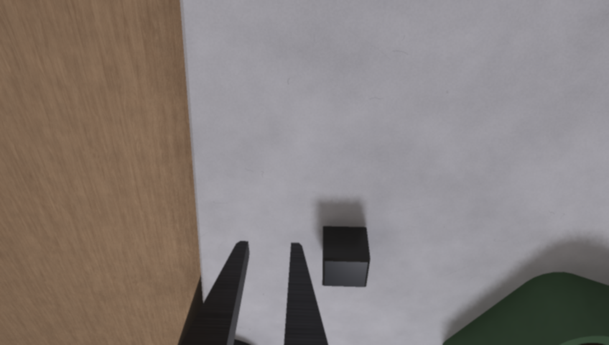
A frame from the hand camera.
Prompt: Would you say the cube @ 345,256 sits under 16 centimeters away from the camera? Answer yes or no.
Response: No.

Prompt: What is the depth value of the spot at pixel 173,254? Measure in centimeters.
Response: 173.5 centimeters.

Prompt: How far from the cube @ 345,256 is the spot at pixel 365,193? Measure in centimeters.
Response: 3.7 centimeters.

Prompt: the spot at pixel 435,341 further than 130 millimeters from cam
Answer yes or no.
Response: Yes.

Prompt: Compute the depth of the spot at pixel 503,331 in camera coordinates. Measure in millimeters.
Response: 247 millimeters.

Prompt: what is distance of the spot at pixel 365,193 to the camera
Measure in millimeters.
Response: 200 millimeters.

